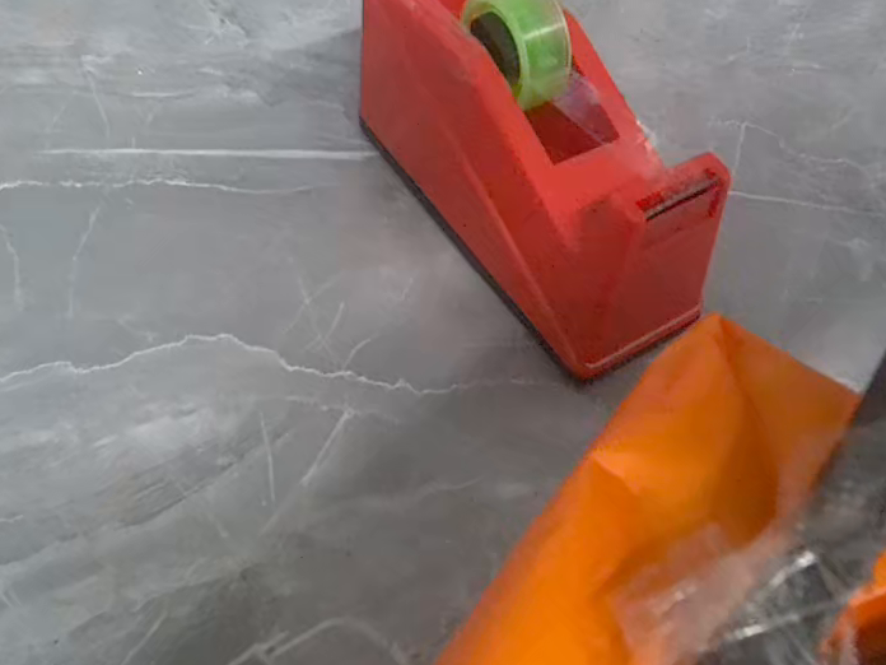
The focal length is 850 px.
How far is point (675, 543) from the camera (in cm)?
11.4
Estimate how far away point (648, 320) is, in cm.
29.1
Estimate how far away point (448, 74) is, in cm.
29.3
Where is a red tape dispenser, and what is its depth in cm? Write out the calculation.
Position in the image: (495, 111)
Edges: (442, 220), (610, 77)
Size in the image = √((610 − 442)² + (220 − 77)²) = 221 px
Actual size ≈ 7.7 cm
Depth = focal length × actual size ÷ size in the image = 850 × 7.7 ÷ 221 = 29.6 cm
